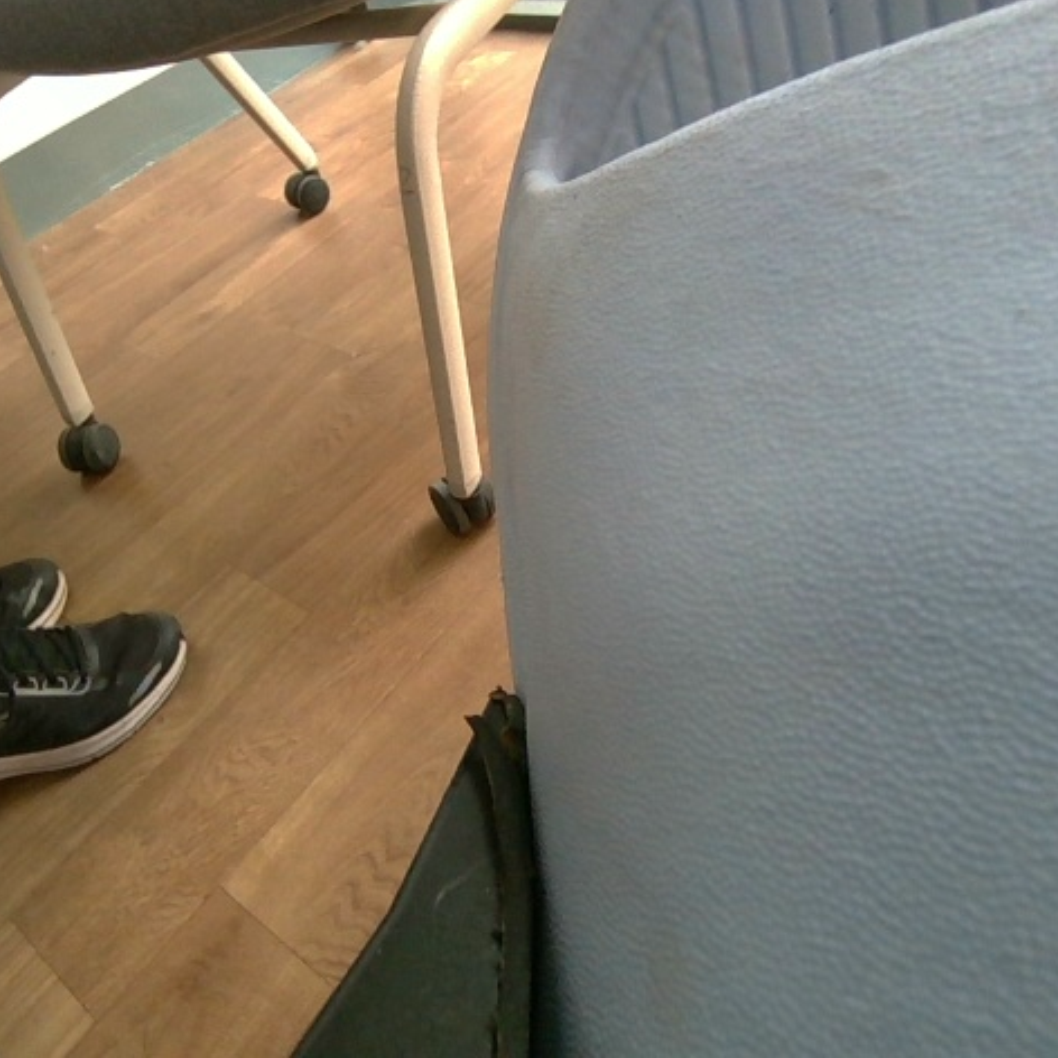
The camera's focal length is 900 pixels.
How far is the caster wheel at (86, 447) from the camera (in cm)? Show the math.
Real span ≈ 5.6 cm
Edge pixels: (59, 447), (119, 447)
Span in pixels = 119 − 59 = 60 px
Distance = focal length × real span ÷ span in pixels = 900 × 5.6 ÷ 60 = 84.0 cm
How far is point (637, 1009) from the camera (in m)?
0.068
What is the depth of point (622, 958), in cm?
6.9
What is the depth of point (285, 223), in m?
1.210
